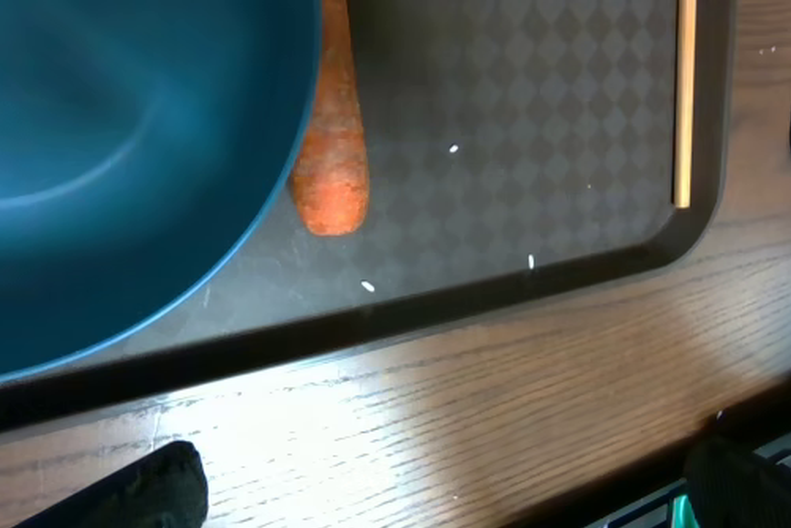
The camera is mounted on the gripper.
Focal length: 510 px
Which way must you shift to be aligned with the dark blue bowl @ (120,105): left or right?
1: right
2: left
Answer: 2: left
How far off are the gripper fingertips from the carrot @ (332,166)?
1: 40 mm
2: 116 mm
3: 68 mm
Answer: 2: 116 mm
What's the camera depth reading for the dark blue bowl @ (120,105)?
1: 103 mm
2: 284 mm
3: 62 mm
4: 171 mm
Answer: 4: 171 mm
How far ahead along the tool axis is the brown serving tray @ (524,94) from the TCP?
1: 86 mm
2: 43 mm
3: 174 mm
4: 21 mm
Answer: 3: 174 mm
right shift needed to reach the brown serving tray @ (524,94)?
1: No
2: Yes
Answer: 2: Yes
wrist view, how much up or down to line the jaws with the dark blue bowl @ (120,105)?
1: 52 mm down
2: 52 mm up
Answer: 2: 52 mm up
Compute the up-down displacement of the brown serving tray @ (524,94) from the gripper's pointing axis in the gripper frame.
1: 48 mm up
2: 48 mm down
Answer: 1: 48 mm up
